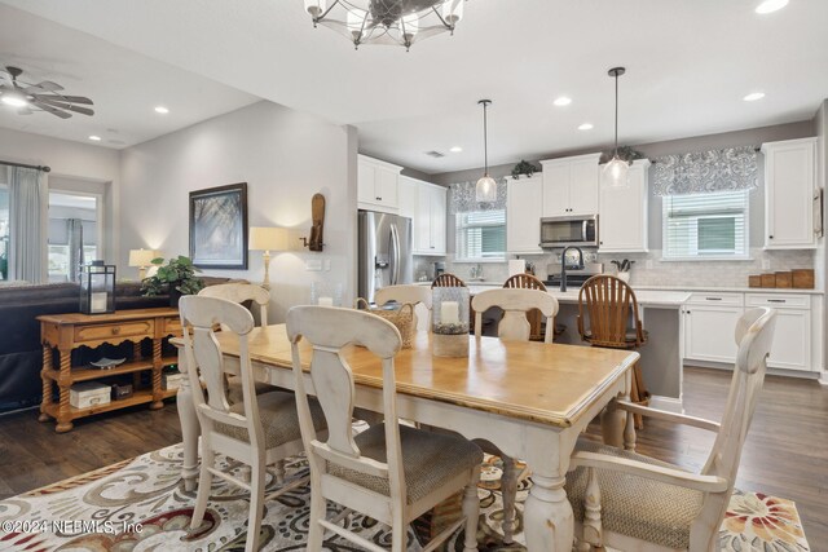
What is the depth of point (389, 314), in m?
1.82
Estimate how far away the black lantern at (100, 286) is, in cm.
320.7
